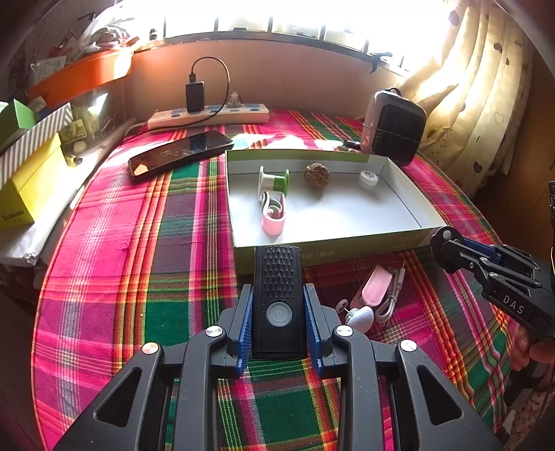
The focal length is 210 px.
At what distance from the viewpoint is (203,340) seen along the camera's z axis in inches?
2.83

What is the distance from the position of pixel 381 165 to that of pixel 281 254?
0.857ft

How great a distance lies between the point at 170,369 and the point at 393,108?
1.345 ft

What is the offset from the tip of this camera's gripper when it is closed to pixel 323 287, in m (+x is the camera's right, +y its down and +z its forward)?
(0.039, 0.008, 0.042)

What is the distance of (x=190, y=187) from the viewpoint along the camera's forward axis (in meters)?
0.237

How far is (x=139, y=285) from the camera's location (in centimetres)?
15.0

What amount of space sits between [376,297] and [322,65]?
589 mm

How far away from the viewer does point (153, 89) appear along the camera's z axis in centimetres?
40.2

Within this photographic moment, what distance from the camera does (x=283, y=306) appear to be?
10.6 cm

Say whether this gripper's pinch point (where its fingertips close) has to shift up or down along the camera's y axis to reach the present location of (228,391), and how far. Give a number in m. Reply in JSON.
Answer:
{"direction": "down", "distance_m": 0.068}

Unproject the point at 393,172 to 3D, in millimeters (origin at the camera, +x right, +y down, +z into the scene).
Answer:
(174, -94, 277)

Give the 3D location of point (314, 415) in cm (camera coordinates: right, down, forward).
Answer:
(2.5, 12.0, 10.4)

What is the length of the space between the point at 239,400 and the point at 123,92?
66.1 centimetres

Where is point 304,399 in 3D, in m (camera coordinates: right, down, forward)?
(0.018, 0.110, 0.112)

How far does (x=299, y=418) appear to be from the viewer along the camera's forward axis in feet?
0.336

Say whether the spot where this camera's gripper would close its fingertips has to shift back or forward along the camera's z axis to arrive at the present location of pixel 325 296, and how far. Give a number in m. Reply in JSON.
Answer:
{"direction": "forward", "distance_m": 0.036}

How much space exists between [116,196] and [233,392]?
257 millimetres

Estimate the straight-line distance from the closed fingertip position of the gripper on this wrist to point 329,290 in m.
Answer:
0.060

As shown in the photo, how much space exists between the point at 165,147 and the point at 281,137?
0.200 m

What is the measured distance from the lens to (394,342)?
142 mm

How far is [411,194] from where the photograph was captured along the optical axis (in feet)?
0.818

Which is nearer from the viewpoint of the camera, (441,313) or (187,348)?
(187,348)

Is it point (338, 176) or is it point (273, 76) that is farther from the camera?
point (273, 76)

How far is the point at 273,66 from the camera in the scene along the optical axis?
43.2cm

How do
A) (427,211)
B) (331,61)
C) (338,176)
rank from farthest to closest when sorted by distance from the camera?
(331,61) > (338,176) > (427,211)

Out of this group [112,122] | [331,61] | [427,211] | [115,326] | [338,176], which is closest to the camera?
[115,326]

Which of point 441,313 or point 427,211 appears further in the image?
point 427,211
